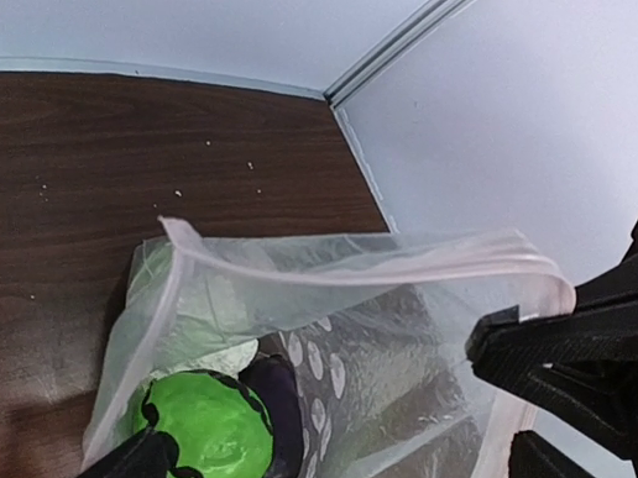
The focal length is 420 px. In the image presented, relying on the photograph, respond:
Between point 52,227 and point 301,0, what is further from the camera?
point 301,0

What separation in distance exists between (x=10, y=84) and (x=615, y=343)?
479 mm

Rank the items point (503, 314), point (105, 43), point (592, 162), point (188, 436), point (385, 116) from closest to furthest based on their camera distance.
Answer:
1. point (503, 314)
2. point (188, 436)
3. point (105, 43)
4. point (592, 162)
5. point (385, 116)

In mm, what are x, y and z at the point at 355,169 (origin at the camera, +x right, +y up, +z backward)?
(56, 107, -636)

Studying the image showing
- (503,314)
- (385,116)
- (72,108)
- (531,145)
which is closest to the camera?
(503,314)

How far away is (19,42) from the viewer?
1.060 feet

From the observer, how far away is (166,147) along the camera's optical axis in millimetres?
419

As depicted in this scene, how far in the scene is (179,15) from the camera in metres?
0.412

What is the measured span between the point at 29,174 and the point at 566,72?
25.43 inches

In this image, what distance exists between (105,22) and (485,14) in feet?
1.723

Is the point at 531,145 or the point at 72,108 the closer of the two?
the point at 72,108

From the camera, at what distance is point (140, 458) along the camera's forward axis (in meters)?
0.081

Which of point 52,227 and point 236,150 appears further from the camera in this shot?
point 236,150

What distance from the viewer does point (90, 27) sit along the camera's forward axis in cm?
36.2

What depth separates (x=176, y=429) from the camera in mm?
193

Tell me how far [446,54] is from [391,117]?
141 mm

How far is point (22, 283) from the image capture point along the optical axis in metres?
0.267

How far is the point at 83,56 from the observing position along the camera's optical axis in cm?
39.1

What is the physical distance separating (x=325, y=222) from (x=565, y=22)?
45.1 cm

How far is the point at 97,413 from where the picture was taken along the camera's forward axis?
0.848ft

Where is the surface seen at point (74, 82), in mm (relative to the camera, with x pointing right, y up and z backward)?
(-259, 166, -367)

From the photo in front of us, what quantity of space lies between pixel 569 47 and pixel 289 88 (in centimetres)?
42.9

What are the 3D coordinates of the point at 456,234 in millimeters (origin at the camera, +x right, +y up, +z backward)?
(211, 8, -613)
